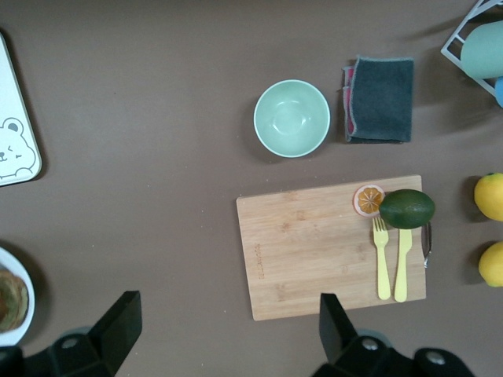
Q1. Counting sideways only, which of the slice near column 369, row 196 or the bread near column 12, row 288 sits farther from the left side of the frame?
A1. The slice

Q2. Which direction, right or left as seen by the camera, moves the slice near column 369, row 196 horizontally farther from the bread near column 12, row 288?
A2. Right

